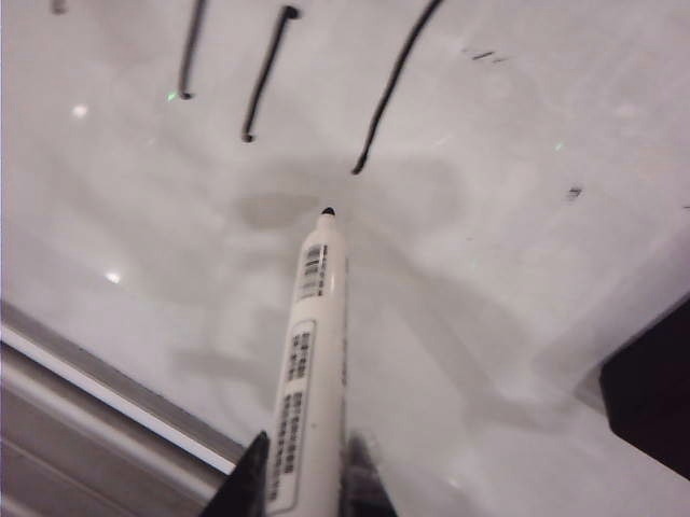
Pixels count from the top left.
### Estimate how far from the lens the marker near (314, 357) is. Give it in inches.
roughly 4.1 inches

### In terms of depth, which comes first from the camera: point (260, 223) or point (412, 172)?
point (412, 172)

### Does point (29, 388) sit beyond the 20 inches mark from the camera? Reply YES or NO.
NO

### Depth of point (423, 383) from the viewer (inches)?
roughly 8.3 inches

